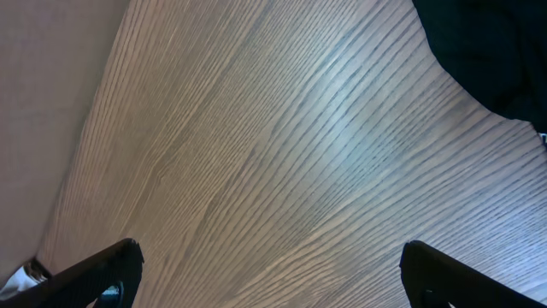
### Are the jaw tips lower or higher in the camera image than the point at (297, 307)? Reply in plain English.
In the camera image, the jaw tips appear higher than the point at (297, 307).

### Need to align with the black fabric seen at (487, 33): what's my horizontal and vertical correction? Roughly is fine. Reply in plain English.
Translate 7 inches right and 3 inches up.

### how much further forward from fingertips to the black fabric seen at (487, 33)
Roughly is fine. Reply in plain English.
7 inches.

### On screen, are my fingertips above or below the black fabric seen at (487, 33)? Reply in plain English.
In the image, the fingertips are below the black fabric seen at (487, 33).

